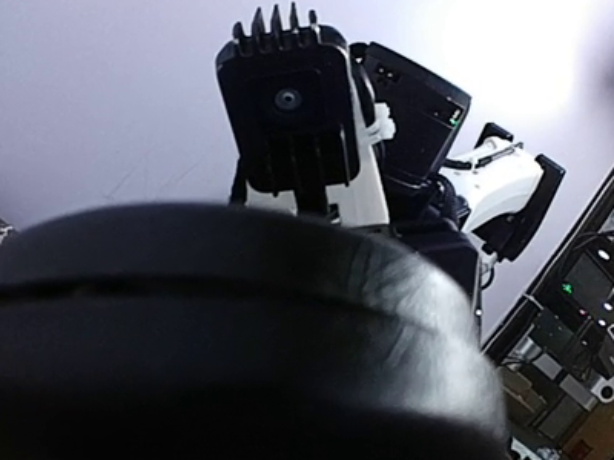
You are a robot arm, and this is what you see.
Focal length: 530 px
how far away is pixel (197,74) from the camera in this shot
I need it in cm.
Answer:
About 70.1 cm
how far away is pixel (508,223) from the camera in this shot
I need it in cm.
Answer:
About 50.4 cm
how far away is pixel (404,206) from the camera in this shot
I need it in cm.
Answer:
About 25.9 cm
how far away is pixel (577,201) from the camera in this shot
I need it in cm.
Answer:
About 77.6 cm
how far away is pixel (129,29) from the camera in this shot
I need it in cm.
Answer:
About 68.4 cm
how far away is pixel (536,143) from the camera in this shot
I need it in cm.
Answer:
About 75.8 cm
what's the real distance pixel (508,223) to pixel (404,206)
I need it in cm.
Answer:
About 28.9 cm
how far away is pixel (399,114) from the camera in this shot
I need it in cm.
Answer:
About 23.4 cm
